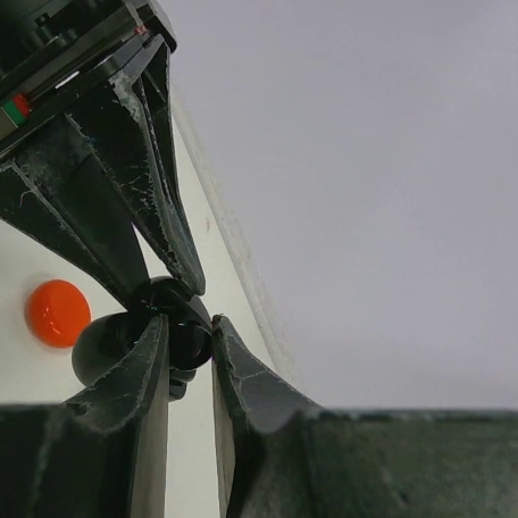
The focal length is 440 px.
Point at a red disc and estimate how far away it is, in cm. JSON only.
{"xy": [57, 309], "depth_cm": 30.0}
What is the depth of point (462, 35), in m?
0.505
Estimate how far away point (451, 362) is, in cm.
56.3
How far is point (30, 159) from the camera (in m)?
0.143
